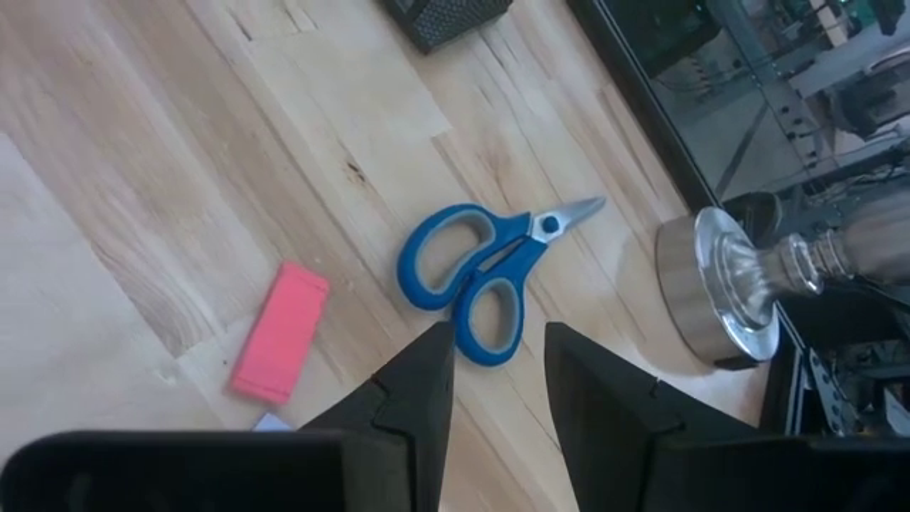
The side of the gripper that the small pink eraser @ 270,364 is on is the left.
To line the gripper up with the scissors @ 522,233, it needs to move 25mm right.
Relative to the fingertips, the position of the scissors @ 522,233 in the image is higher.
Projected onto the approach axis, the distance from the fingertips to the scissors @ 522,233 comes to 145mm.
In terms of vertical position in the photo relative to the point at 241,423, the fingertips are further up.
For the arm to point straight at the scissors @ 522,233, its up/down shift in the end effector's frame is 20mm down.
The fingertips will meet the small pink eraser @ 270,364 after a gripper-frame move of 73mm left, 32mm down and 37mm forward.
